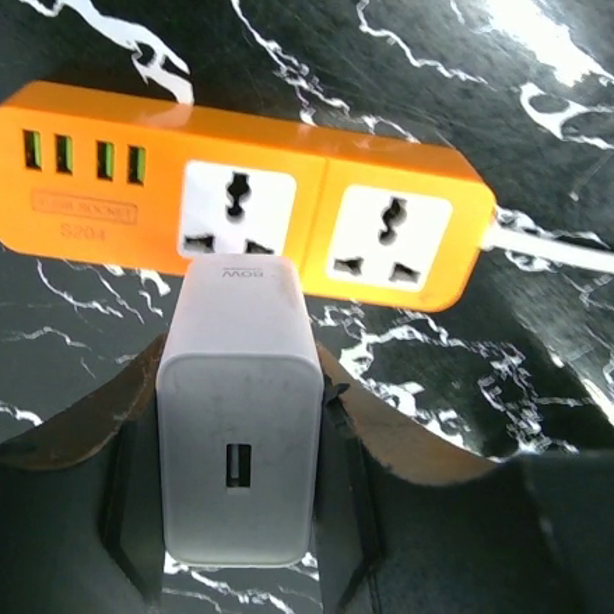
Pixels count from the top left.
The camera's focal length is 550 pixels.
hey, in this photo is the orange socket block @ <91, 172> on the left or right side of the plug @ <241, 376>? Left
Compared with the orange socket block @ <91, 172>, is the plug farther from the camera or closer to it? Closer
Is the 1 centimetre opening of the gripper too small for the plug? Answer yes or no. Yes
